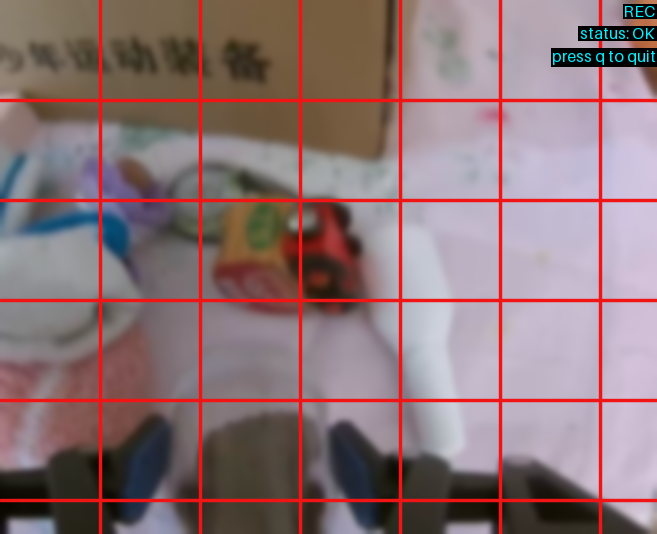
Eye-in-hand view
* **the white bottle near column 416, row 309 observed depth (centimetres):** 18.9
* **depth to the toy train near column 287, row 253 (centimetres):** 16.6
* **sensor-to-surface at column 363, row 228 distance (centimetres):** 22.1
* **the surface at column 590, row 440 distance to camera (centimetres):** 17.5
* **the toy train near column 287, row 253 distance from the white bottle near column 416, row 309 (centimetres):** 5.6
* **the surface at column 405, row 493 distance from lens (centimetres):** 7.9
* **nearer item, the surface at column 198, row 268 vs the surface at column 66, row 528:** surface at column 66, row 528
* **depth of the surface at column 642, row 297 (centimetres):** 20.3
